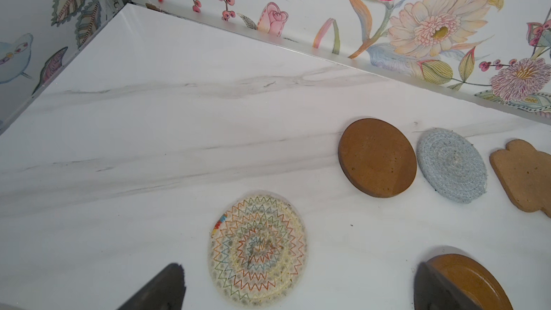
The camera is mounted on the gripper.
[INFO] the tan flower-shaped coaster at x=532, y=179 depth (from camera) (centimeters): 34.8
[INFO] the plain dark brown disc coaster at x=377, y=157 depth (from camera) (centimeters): 31.8
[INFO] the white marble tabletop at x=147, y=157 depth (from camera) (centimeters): 28.3
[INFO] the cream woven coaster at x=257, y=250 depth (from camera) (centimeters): 25.1
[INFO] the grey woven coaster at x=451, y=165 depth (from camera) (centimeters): 33.7
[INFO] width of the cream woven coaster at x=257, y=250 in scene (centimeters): 10.3
